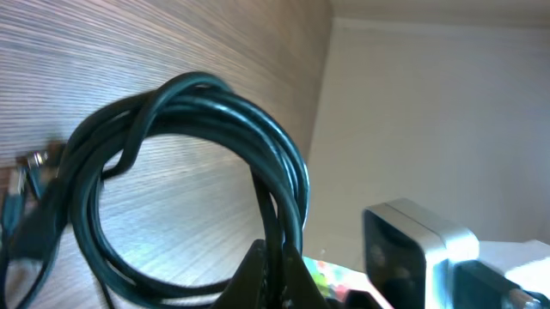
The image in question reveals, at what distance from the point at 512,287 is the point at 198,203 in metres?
0.297

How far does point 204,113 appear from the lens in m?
0.099

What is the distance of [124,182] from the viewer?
0.223 m

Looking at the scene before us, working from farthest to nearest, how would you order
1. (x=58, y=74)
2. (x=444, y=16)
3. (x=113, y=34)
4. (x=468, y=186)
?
(x=468, y=186) > (x=444, y=16) > (x=113, y=34) > (x=58, y=74)

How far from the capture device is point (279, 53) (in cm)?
48.3

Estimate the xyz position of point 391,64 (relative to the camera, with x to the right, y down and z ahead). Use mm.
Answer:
(338, -265, 808)

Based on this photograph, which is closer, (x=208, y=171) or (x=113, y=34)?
(x=113, y=34)

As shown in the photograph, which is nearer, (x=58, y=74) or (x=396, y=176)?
(x=58, y=74)

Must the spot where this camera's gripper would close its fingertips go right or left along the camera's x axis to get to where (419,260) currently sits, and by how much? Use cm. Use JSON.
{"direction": "right", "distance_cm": 5.8}

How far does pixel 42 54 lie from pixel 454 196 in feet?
2.991

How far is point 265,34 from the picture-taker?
16.21 inches

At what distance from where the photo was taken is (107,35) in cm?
18.5

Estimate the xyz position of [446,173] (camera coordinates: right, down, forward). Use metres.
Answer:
(0.484, 0.052, 0.784)

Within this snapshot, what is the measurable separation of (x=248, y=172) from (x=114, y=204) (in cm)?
26.0

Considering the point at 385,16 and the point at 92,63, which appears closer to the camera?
the point at 92,63

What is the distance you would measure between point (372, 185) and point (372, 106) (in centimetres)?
24.0

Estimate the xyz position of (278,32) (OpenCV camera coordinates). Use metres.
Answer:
(0.005, -0.204, 0.458)

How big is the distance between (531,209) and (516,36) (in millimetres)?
454

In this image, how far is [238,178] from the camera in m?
0.431

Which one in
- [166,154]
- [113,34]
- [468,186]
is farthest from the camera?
[468,186]

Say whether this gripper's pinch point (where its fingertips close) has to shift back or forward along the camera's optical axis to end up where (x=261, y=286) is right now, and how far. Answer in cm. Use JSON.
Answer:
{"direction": "back", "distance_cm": 3.1}

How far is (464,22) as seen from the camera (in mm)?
730

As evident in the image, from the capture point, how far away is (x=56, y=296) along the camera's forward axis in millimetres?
190

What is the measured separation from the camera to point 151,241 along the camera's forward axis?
10.66 inches

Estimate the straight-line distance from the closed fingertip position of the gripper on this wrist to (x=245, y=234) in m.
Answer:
0.434

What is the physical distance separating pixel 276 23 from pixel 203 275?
1.290 ft

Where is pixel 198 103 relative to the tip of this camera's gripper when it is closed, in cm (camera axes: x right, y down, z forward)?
(-2.6, -5.2, 0.1)
